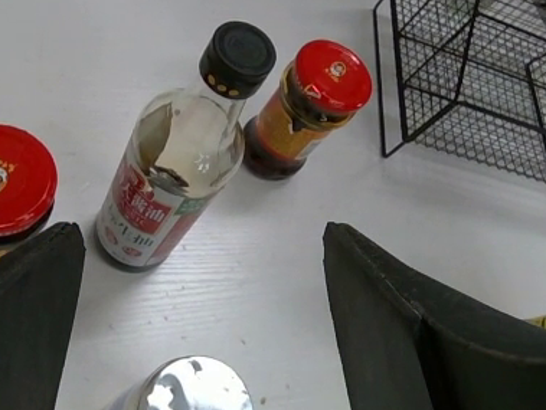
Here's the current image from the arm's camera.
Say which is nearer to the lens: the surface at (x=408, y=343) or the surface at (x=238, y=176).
surface at (x=408, y=343)
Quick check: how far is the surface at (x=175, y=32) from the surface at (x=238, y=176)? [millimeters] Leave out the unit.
166
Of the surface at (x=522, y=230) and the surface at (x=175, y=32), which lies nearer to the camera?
surface at (x=175, y=32)
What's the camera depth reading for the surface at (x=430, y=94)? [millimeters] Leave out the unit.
631
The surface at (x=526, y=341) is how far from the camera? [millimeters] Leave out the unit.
75
